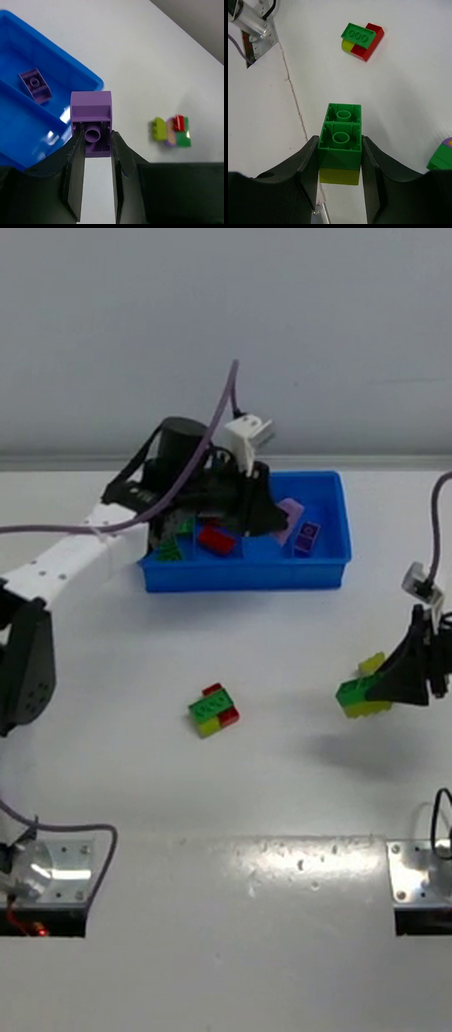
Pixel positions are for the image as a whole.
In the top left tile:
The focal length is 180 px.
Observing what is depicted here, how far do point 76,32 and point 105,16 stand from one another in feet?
0.319

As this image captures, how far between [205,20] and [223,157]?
0.396m

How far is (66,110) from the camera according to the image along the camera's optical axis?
34.6 centimetres

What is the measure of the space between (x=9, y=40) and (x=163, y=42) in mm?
377

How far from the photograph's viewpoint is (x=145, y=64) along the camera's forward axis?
45.4 centimetres

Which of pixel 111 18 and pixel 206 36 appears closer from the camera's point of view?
pixel 111 18

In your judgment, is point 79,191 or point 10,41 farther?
point 10,41

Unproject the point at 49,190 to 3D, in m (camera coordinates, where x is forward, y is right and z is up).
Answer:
(0.053, -0.019, -0.023)

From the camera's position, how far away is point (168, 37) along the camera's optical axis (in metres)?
0.511

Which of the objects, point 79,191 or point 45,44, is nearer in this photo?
point 79,191

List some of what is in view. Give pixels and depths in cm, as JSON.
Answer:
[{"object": "blue tray", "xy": [7, 126], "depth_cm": 29.9}, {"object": "purple brick", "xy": [35, 85], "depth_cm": 30.6}, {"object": "purple lego", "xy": [91, 117], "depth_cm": 14.0}]

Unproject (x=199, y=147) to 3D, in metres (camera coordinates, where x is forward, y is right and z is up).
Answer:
(0.450, 0.214, -0.087)

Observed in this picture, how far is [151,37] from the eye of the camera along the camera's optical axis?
1.594 feet

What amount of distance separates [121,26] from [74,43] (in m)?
0.140

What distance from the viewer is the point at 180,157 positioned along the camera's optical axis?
420 mm

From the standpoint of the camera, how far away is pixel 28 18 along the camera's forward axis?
0.369 metres

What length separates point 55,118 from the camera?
29.1cm

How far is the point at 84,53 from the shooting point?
0.397 m
